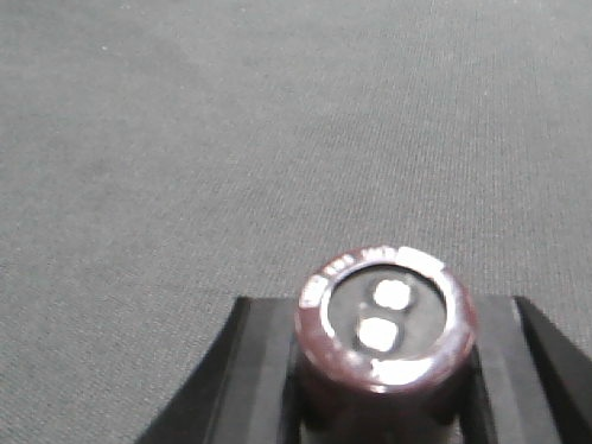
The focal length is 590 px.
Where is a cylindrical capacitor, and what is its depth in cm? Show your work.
Pixel: (386, 323)
Edge pixels: (299, 365), (468, 365)
Apparent size = 468 − 299 = 169 px
True size ≈ 2.6 cm
Distance = focal length × true size / apparent size = 590 × 2.6 / 169 = 9.1 cm
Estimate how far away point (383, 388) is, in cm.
8.9
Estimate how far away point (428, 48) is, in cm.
43.2
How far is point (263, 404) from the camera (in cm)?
9.3
